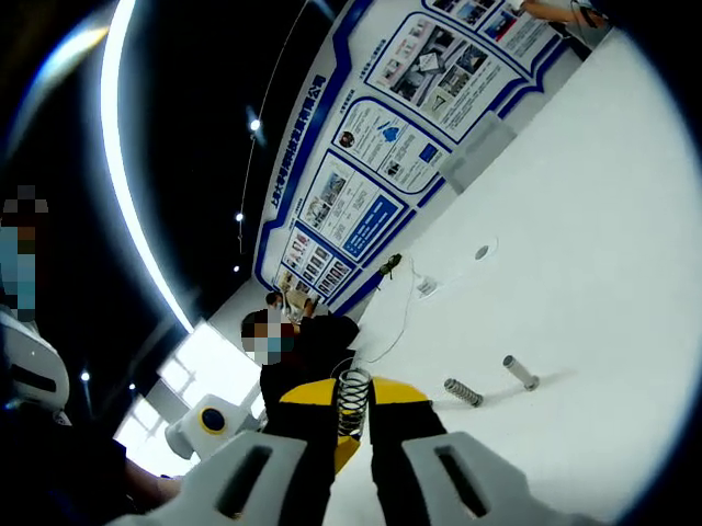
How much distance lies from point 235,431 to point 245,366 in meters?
4.746

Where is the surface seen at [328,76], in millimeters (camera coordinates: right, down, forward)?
(-261, -1925, 1659)

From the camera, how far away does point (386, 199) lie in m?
2.381

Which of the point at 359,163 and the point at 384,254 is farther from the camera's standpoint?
the point at 384,254

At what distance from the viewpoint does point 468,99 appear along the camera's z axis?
134.4 centimetres

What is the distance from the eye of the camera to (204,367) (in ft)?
11.760

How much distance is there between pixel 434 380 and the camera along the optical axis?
312mm

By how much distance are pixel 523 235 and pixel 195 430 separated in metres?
0.522

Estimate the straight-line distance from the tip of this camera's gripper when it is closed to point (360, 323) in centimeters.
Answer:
88.3

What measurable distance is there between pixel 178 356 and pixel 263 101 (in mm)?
4659

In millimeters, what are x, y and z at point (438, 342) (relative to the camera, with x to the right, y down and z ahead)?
(150, 129, 384)

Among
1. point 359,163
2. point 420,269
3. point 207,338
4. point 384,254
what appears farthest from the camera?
point 207,338

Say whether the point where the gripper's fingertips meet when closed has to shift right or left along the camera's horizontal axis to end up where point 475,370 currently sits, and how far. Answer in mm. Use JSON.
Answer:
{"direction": "right", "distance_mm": 154}

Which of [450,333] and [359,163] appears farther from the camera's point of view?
[359,163]

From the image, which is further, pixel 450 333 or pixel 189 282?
pixel 189 282

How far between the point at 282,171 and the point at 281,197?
415 millimetres

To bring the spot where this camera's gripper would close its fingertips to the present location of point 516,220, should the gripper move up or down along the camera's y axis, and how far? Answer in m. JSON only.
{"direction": "up", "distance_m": 0.165}

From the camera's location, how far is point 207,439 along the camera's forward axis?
0.122m

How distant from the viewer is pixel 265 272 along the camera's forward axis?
14.857 feet

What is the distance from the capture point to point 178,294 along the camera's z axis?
3203 mm

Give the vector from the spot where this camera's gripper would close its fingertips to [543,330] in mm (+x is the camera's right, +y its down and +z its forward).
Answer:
(208, 5, 64)

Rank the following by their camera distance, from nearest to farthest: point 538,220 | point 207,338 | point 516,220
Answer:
point 538,220 < point 516,220 < point 207,338

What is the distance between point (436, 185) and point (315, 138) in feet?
4.549

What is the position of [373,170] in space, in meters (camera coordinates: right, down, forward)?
(0.189, -1.035, 2.207)

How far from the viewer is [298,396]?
3.22 inches

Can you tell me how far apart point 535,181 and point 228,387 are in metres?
5.028

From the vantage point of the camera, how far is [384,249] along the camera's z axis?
284.6 cm
